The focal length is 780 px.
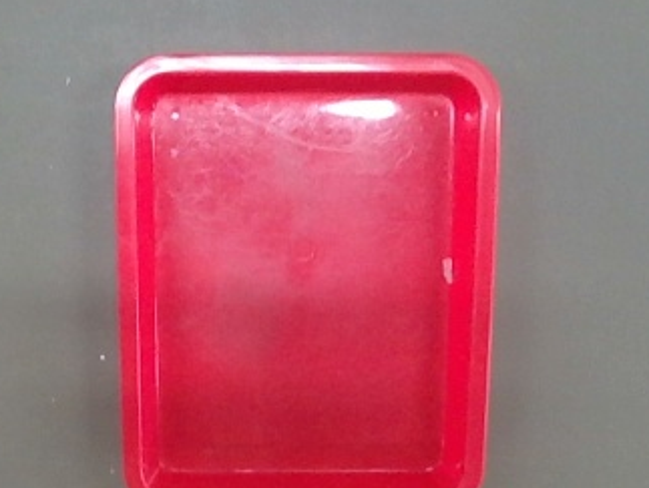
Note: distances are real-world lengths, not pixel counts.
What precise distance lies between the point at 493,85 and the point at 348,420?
26.3cm

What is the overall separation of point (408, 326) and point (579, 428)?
0.509 feet

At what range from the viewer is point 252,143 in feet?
1.836

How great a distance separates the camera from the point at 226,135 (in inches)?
21.93

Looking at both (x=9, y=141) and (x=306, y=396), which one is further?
(x=306, y=396)

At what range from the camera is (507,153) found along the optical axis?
1.906ft

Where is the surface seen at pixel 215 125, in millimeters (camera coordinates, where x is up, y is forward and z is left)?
(85, 555, 78)

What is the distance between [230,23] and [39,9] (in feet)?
0.444

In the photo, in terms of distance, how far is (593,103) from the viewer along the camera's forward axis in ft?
1.915

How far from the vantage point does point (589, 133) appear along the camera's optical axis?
1.923 ft

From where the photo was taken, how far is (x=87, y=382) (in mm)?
568

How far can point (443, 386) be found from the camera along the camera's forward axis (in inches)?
23.44

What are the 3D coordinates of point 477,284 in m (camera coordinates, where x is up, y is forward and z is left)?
(-0.029, 0.563, -0.106)

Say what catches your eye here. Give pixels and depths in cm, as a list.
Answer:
- red tray (308, 286): 57.6 cm

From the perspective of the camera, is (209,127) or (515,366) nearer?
(209,127)

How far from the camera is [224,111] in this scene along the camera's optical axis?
55.5cm

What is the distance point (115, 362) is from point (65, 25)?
0.813ft

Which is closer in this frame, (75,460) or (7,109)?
(7,109)
